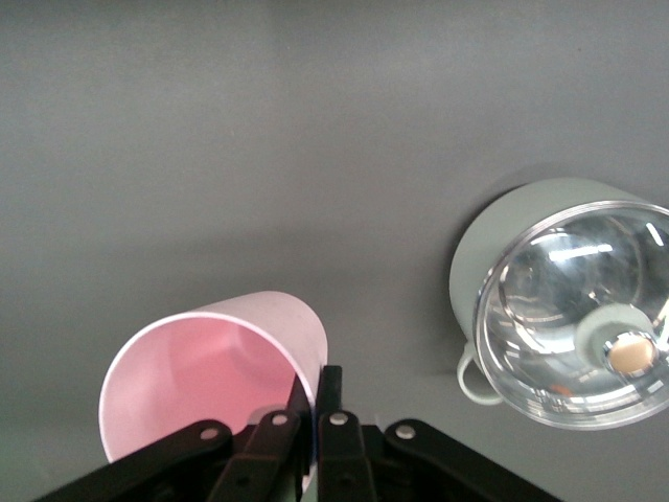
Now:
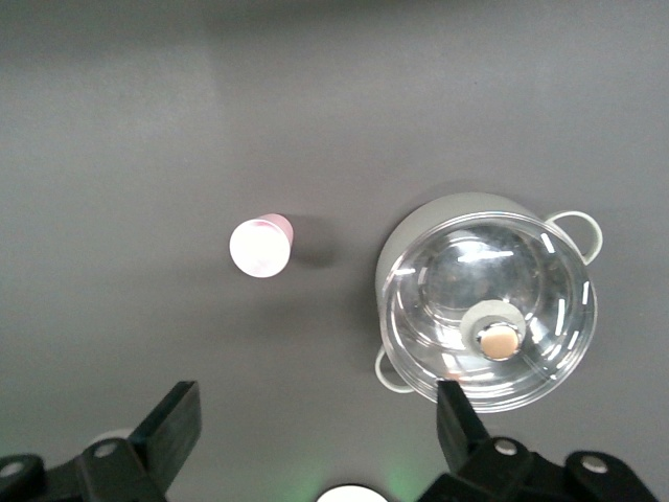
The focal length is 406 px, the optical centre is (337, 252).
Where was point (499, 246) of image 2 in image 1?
[595, 239]
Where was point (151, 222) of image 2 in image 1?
[188, 205]
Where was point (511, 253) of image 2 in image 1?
[609, 247]
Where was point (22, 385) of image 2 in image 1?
[35, 386]
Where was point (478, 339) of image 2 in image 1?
[605, 352]
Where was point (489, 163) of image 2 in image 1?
[585, 145]
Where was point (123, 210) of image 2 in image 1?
[157, 191]
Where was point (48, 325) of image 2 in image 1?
[65, 321]
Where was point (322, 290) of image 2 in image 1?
[383, 285]
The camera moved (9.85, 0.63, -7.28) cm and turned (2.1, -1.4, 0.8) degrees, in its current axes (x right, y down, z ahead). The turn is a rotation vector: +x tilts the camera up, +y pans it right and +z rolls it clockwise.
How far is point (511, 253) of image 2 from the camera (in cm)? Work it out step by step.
Match in image 1: (609, 247)
Lens distortion: small
Without the rotation = (609, 247) rotated by (-2.1, 1.4, -0.8) degrees = (624, 258)
Disparity in x = 624 - 511 = 113 px
Pixels from centre = 624 - 337 = 287 px
Depth = (focal length × move right - pixels from centre × move ahead) / disparity = (406 × 9.85 - 287 × (-7.28)) / 113 = (3999.1 - (-2089.36)) / 113 = 6088.46 / 113 = 53.9 cm
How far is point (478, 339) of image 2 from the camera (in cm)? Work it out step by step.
Match in image 1: (605, 352)
Lens distortion: small
Without the rotation = (605, 352) rotated by (-2.1, 1.4, -0.8) degrees = (624, 366)
Disparity in x = 624 - 478 = 146 px
Pixels from centre = 624 - 337 = 287 px
Depth = (focal length × move right - pixels from centre × move ahead) / disparity = (406 × 9.85 - 287 × (-7.28)) / 146 = (3999.1 - (-2089.36)) / 146 = 6088.46 / 146 = 41.7 cm
